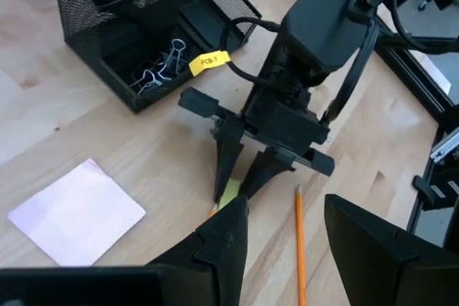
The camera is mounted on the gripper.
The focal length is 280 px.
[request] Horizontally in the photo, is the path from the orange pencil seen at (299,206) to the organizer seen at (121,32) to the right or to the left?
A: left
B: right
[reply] A
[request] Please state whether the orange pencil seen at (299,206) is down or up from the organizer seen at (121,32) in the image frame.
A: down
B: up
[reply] A
